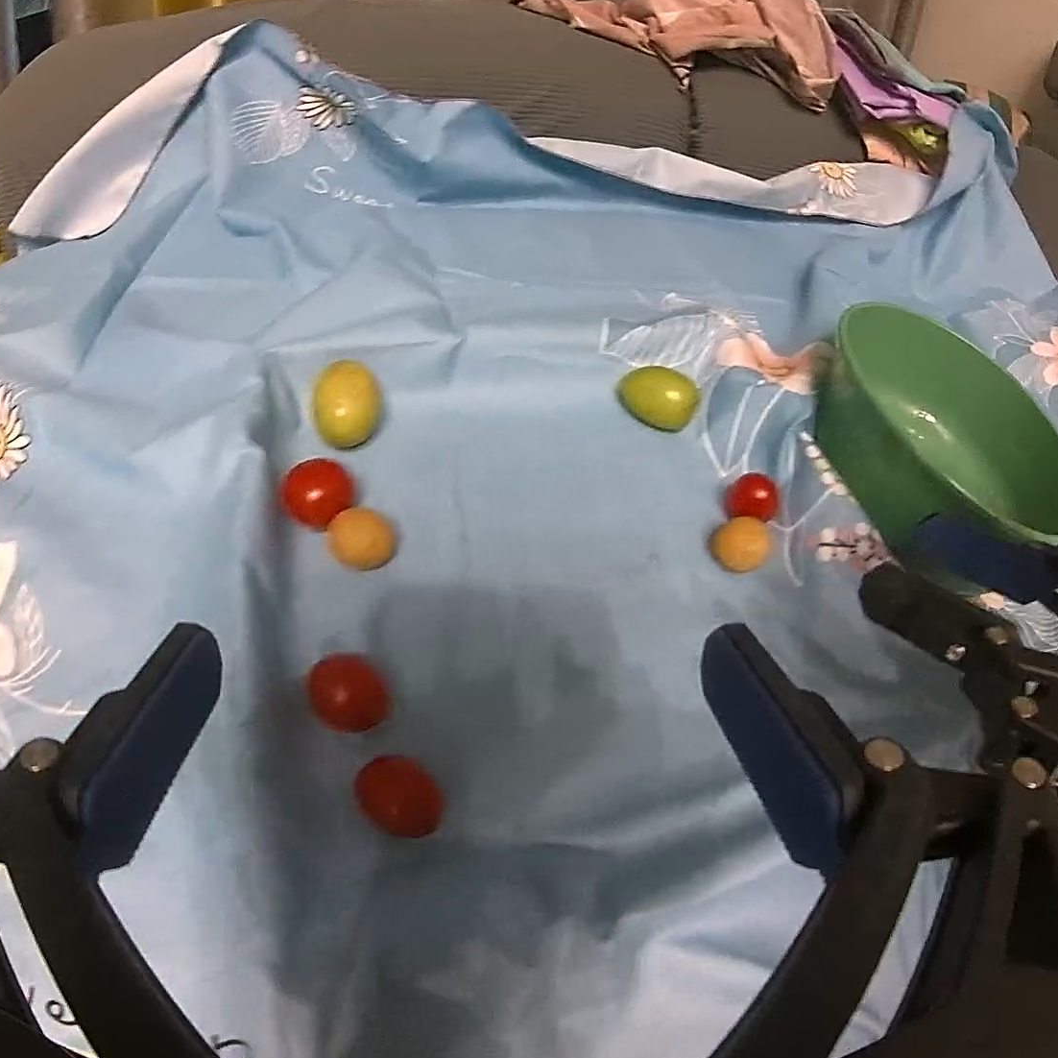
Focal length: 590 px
> To place the green bowl near (926, 427) at the red tomato near (398, 795), which direction across the image would it travel, left or right?
Left.
> The pink garment near (724, 2): which way does the yellow-green fruit near (346, 401) have to move to get there, right or left?
Right.
> To reach the yellow-green fruit near (346, 401), which is stationary, would the red tomato near (398, 795) move closer to the camera or farther from the camera?
Farther.
> Is the yellow-green fruit near (346, 401) narrow enough relative to a 1.7 cm gripper opening?
No.
> To put the red tomato near (398, 795) at the green bowl near (926, 427), which way in the frame must it move? Answer with up or down.
Up.
